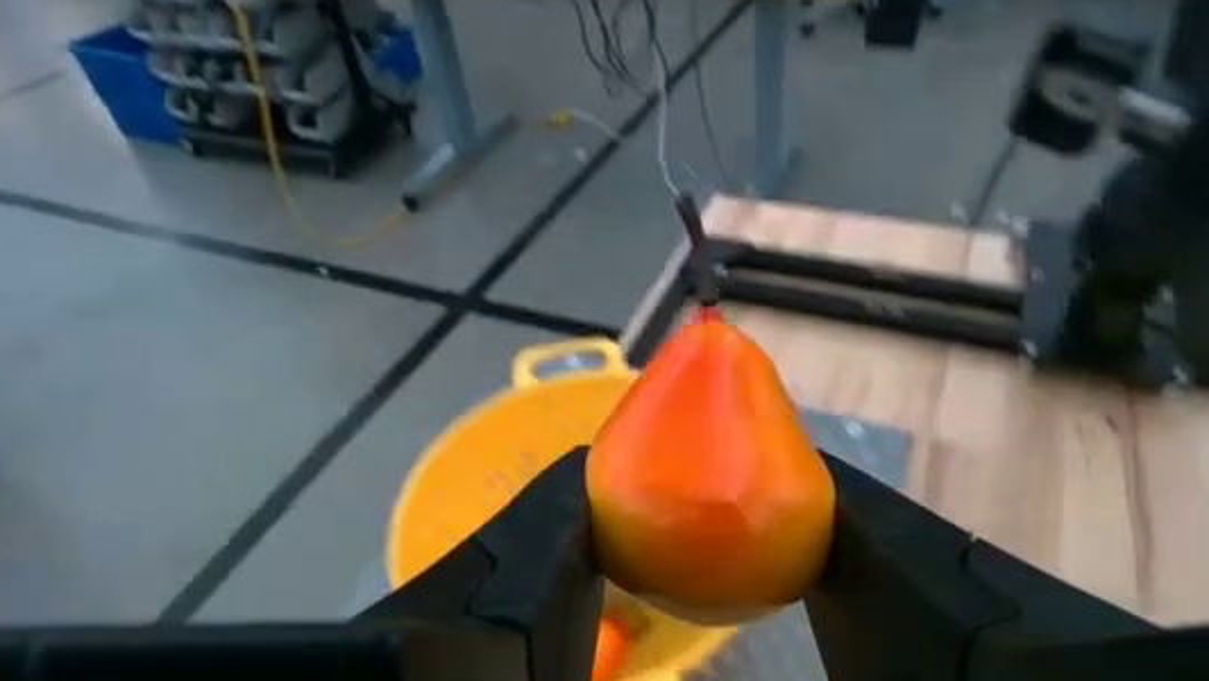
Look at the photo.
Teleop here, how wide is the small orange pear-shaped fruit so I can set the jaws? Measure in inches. about 1.2 inches
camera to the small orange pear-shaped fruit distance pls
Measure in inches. about 3.0 inches
